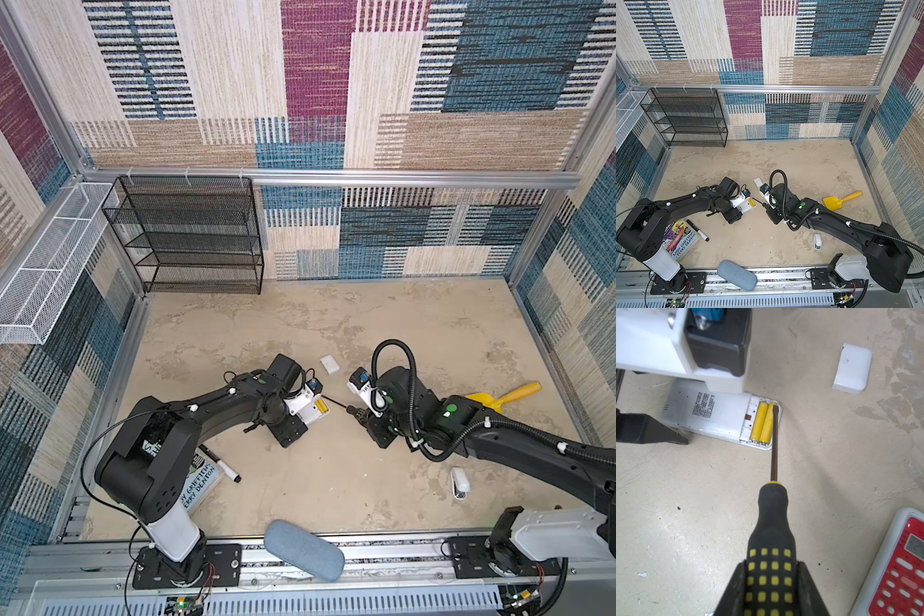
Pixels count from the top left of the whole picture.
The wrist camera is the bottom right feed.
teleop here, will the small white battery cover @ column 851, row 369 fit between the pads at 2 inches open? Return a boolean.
True
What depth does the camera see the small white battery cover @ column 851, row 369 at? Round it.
8 inches.
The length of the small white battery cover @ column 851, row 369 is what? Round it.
2 inches.
